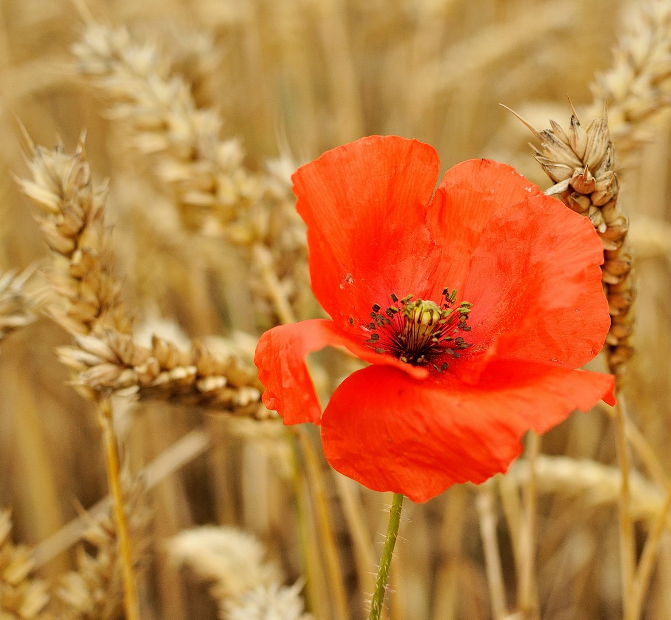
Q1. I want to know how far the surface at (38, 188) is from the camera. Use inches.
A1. 9 in.

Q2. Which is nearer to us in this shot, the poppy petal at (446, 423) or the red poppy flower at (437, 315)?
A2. The poppy petal.

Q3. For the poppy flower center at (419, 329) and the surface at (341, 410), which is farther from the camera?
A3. The poppy flower center at (419, 329).

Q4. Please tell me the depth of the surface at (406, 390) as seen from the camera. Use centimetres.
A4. 18 cm.

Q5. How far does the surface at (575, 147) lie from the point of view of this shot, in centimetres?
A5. 20 cm.

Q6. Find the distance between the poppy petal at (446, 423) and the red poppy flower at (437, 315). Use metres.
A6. 0.04 m.

